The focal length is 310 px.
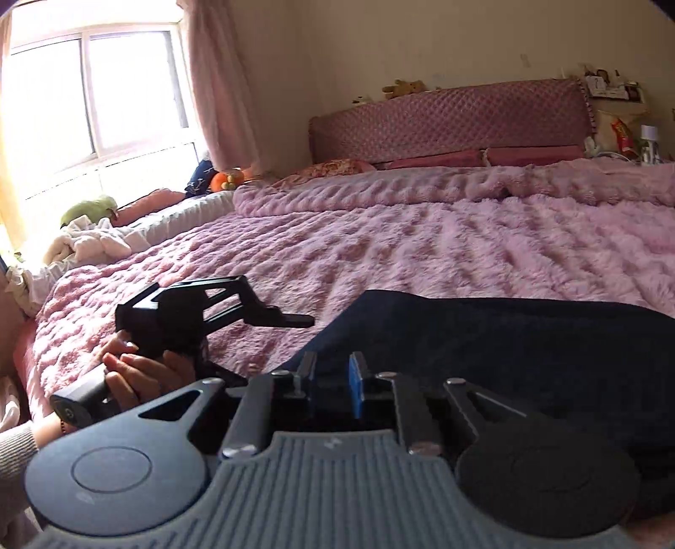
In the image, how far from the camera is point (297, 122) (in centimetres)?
200.7

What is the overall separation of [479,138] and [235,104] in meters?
1.399

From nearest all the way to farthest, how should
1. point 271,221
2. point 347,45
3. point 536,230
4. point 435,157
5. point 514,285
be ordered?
point 514,285 < point 536,230 < point 271,221 < point 435,157 < point 347,45

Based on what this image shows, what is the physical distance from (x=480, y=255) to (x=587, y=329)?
212mm

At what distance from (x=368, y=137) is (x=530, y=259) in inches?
71.83

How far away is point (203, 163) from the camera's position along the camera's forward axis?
1734 mm

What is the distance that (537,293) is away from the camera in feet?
0.907

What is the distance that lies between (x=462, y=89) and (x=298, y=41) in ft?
4.450

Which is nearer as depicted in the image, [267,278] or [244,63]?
[267,278]

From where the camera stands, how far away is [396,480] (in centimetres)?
4.8

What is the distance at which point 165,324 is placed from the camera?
0.746 ft

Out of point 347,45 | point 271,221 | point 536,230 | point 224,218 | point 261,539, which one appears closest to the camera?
point 261,539

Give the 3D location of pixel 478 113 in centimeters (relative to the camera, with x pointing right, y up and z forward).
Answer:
(83.0, 99.1, 151.8)

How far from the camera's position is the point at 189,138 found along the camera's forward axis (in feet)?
6.802

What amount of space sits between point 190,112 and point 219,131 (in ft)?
2.637

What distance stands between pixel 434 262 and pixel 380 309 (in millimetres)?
133

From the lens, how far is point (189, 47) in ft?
4.425

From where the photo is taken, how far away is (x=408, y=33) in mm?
1655

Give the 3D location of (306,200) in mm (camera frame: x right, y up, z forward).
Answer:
(-101, 286, 1058)

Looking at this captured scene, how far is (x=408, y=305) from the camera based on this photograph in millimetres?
319

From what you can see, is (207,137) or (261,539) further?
(207,137)

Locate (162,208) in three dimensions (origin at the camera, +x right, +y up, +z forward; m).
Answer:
(-0.991, 0.431, 1.593)
